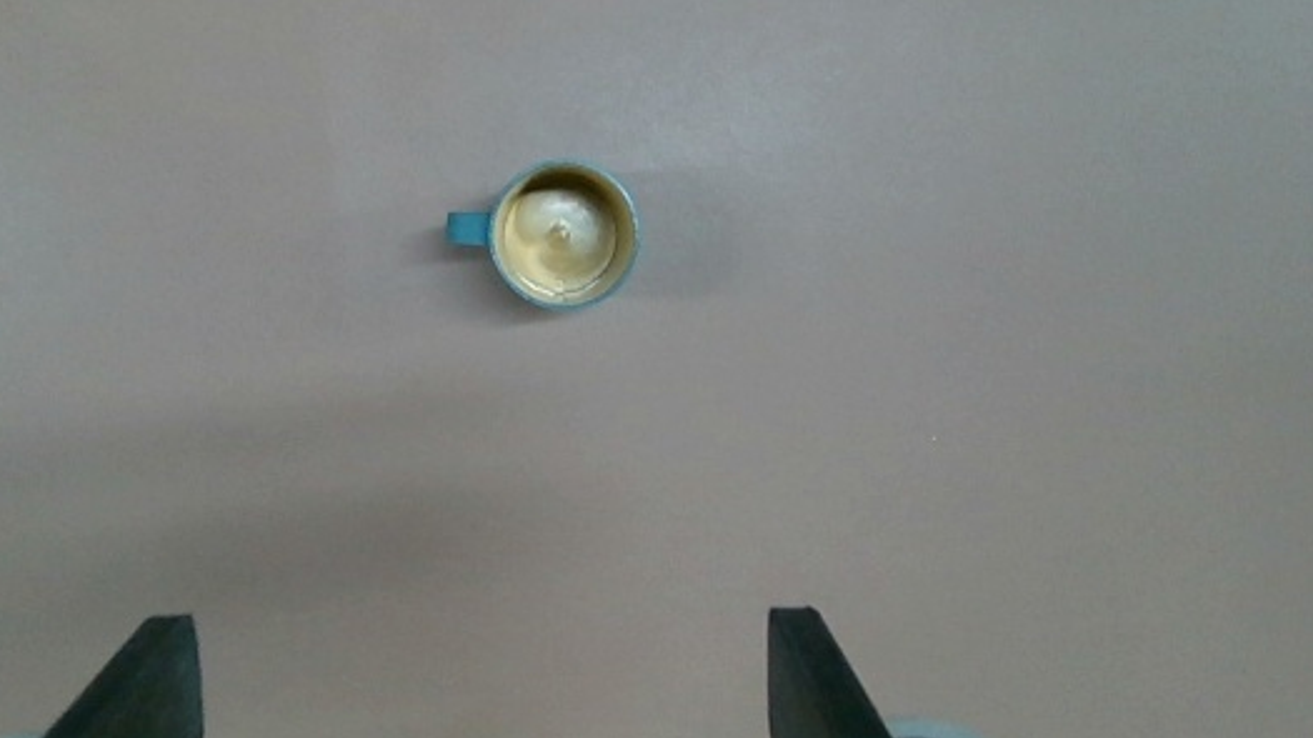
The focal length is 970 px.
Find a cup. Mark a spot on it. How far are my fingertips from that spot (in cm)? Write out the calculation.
Where the fingertips would meet: pixel (485, 629), depth ≈ 16.4 cm
Cup: pixel (556, 236), depth ≈ 62.2 cm
Forward = object depth - fingertip depth = 62.2 - 16.4 = 45.8 cm
Right of the fingertips ≈ 1.6 cm
Down from the fingertips ≈ -8.6 cm
Distance = sqrt(forward^2 + right^2 + down^2) = sqrt(45.8^2 + 1.6^2 + (-8.6)^2) = 46.6 cm
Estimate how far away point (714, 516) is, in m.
0.636
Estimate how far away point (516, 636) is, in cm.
63.7
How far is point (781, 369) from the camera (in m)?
0.633
